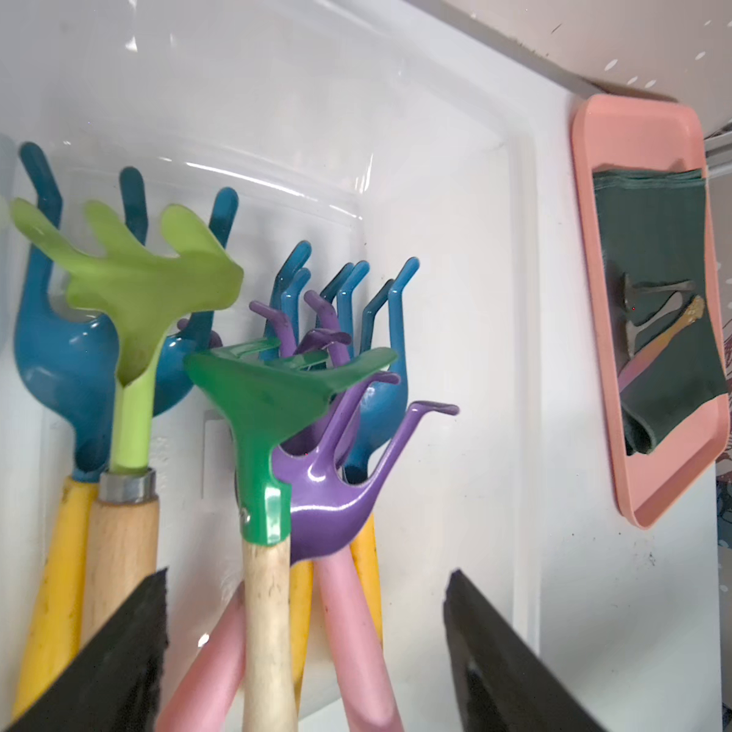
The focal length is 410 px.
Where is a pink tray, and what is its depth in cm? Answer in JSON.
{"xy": [627, 133], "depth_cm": 40.6}
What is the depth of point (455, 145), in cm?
28.8
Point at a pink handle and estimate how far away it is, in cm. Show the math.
Location: (363, 679)
Edges: (331, 651), (378, 638)
Apparent size = sqrt((378 - 331)^2 + (651 - 638)^2) = 49 px
Physical size ≈ 2.2 cm
Depth = focal length * physical size / apparent size = 410 * 2.2 / 49 = 18.4 cm
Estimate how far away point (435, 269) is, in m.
0.276
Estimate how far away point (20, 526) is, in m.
0.161
